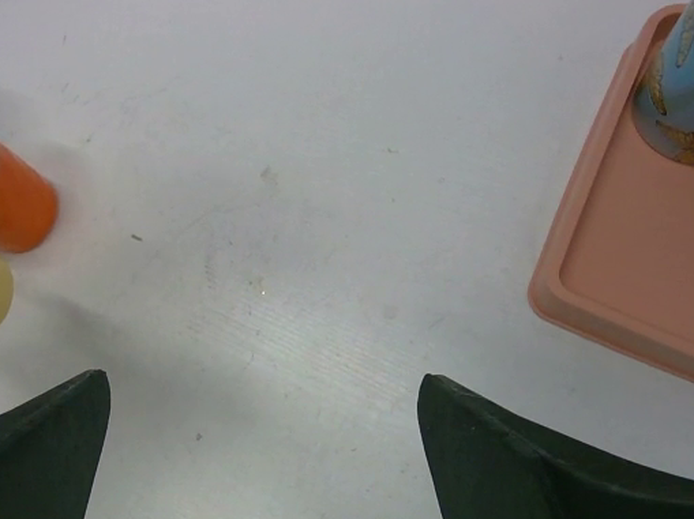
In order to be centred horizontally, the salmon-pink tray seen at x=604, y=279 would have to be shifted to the left.
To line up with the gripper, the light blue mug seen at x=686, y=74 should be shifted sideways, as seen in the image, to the left.
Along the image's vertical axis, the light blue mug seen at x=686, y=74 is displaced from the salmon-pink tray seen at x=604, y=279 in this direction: up.
